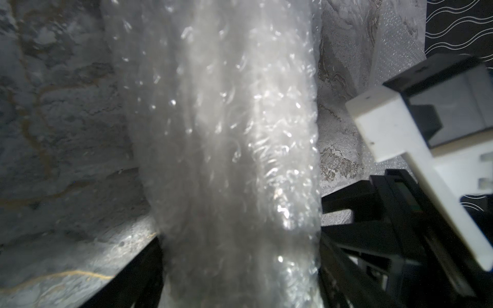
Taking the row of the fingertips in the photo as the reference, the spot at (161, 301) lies below it.
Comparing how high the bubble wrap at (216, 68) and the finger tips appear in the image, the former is higher.
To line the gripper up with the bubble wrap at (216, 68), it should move 0.4 in to the left and 3.3 in up.
